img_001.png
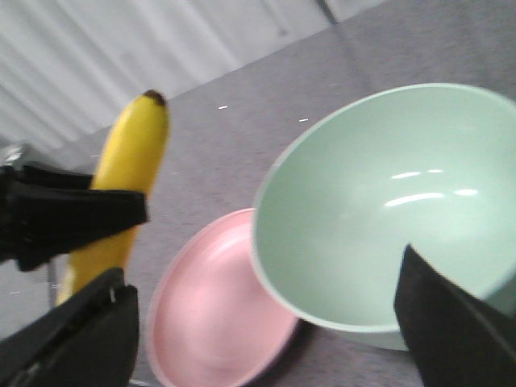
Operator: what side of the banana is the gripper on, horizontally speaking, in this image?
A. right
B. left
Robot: A.
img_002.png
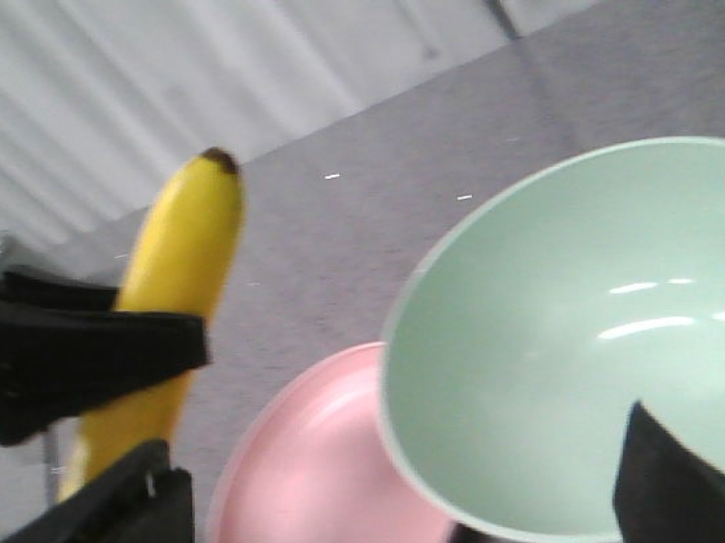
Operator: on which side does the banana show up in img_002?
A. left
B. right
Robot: A.
